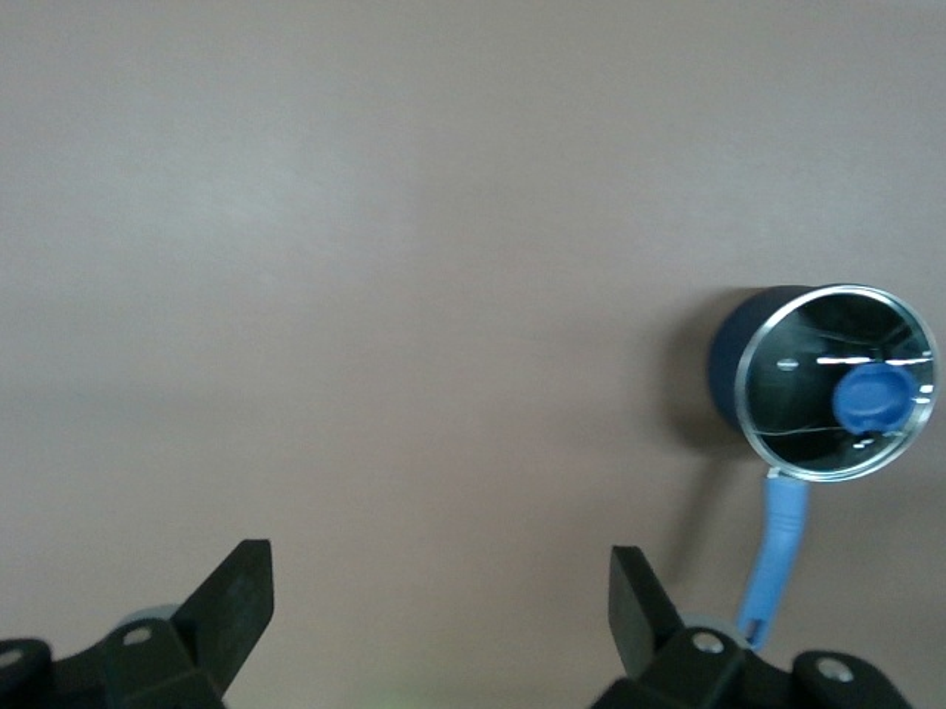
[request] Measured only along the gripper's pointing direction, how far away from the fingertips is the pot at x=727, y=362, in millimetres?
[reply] 353 millimetres.
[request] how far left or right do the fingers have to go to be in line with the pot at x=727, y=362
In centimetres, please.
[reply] Right 23.4 centimetres.
